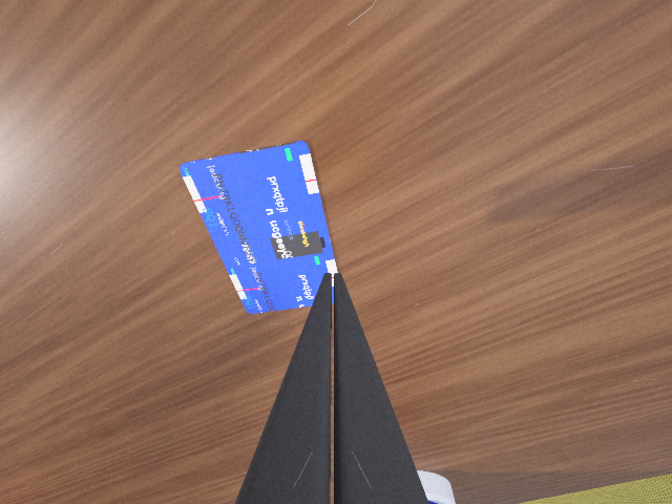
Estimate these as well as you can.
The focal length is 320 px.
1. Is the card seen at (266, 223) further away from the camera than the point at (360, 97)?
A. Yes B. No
A
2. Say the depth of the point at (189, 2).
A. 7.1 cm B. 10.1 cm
B
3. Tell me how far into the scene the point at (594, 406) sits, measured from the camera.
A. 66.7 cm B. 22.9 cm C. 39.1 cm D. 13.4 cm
B
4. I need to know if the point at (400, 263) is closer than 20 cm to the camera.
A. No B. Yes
B
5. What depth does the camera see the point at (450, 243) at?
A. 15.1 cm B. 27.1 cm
A
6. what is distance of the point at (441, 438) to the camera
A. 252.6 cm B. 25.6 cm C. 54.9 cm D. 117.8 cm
B
